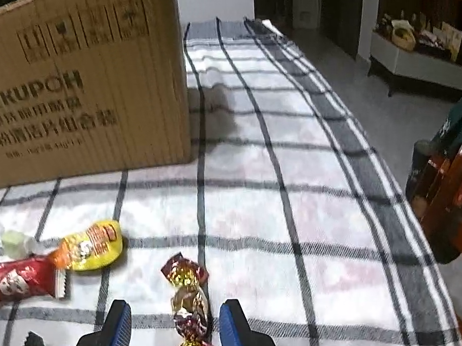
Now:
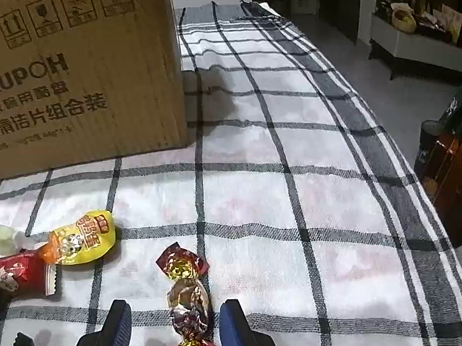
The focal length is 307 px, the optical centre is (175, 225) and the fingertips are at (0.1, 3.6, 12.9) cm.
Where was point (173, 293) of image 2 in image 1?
[177, 299]
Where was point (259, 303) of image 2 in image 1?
[254, 310]
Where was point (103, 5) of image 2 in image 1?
[120, 28]
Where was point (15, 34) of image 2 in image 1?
[34, 48]
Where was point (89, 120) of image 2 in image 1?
[99, 134]
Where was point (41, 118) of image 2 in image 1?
[53, 130]
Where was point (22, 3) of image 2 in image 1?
[42, 19]
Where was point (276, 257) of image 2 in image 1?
[270, 268]
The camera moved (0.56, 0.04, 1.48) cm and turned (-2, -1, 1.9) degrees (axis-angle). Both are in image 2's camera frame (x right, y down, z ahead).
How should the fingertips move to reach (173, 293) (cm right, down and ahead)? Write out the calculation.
Match in image 1: (177, 299)
Lens distortion: small
Without the rotation = (177, 299) rotated by (2, 1, -1.9) degrees = (185, 288)
Disparity in x = 185 - 173 = 12 px
Pixels from centre = 185 - 175 = 10 px
Depth = (focal length × move right - pixels from centre × move ahead) / disparity = (307 × 0.56 - 10 × 1.48) / 12 = (171.92 - 14.8) / 12 = 157.12 / 12 = 13.1 cm
Right of the camera = (x - centre x) × depth / focal length = (173 - 175) × 13.1 / 307 = -0.1 cm
Down from the camera = (y - centre y) × depth / focal length = (293 - 225) × 13.1 / 307 = 2.9 cm
From the fingertips = (right, down, depth) - fingertips = (-0.1, 2.9, 13.1) - (0.1, 3.6, 12.9) = (-0.2, -0.7, 0.2) cm
If I closed now, would that point be between the fingertips? yes
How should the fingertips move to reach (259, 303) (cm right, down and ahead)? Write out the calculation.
Match in image 1: (254, 310)
Lens distortion: small
Without the rotation = (254, 310) rotated by (2, 1, -1.9) degrees = (262, 296)
Disparity in y = 296 - 303 = -7 px, too small to triangulate
Depth ≈ 14.5 cm
Right of the camera ≈ 4.2 cm
Down from the camera ≈ 3.9 cm
From the fingertips = (right, down, depth) - fingertips = (4.2, 3.9, 14.5) - (0.1, 3.6, 12.9) = (4.1, 0.3, 1.6) cm
If I closed now, would that point be between the fingertips? maybe
